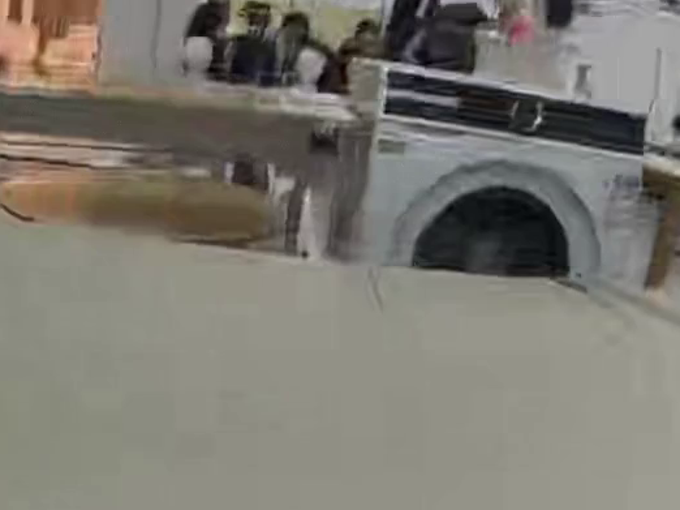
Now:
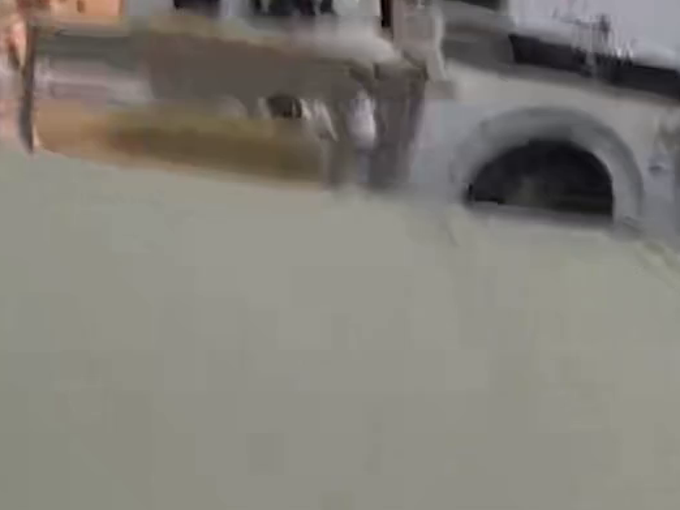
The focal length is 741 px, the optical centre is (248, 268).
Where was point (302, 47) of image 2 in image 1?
[262, 108]
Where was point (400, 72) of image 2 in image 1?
[355, 130]
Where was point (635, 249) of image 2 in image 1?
[580, 299]
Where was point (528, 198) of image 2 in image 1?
[485, 253]
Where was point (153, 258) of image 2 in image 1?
[67, 325]
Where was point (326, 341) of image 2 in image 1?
[226, 406]
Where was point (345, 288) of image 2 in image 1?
[259, 351]
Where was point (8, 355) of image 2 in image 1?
out of view
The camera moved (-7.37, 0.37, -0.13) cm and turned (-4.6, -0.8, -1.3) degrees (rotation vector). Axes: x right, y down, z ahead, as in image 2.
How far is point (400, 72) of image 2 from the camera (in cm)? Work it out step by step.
Match in image 1: (355, 130)
Lens distortion: too large to triangulate
Depth ≈ 146.6 cm
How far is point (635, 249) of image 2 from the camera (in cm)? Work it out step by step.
Match in image 1: (580, 299)
Lens distortion: too large to triangulate
Depth ≈ 97.6 cm
